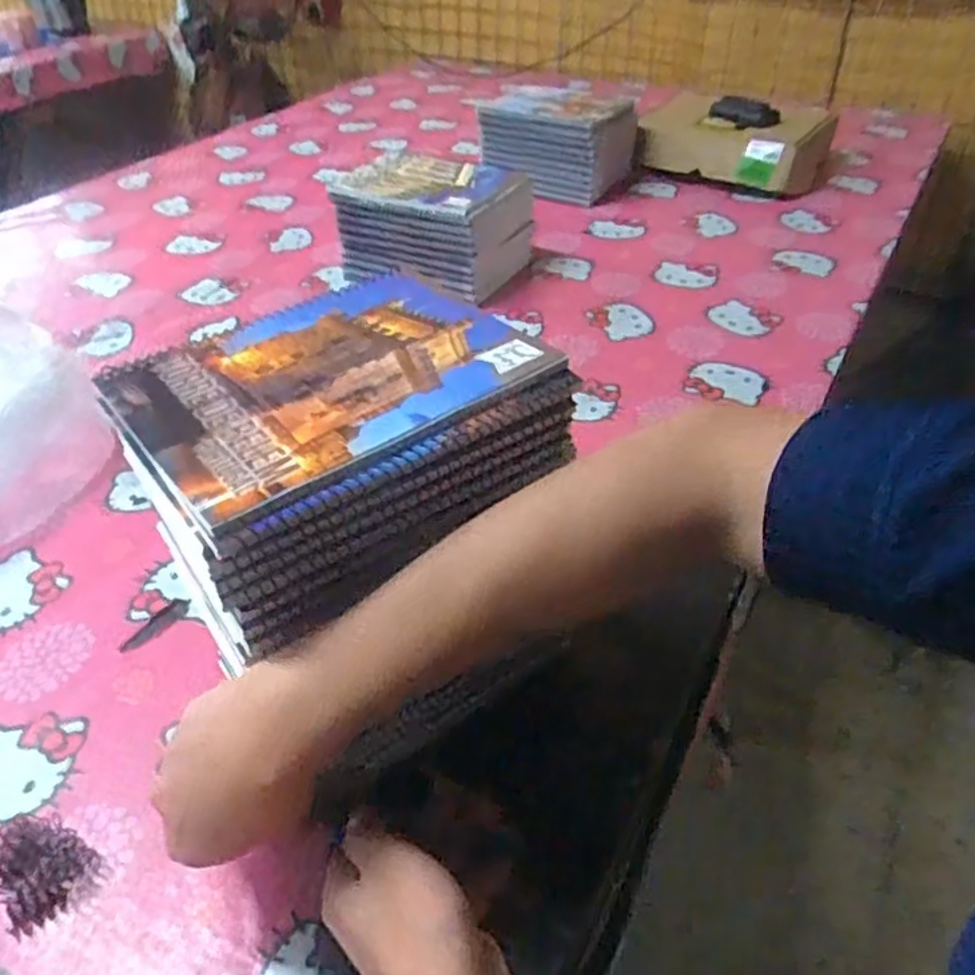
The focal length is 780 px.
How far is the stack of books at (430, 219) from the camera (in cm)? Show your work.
Opposite edges: (329, 196), (533, 231)
True size ≈ 25.7 cm
Size in the image = √((533 − 329)² + (231 − 196)²) = 207 px
Depth = focal length × true size / size in the image = 780 × 25.7 / 207 = 96.8 cm
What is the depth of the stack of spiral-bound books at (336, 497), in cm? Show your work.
Opposite edges: (160, 531), (545, 343)
True size ≈ 22.5 cm
Size in the image = √((545 − 160)² + (531 − 343)²) = 428 px
Depth = focal length × true size / size in the image = 780 × 22.5 / 428 = 41.0 cm
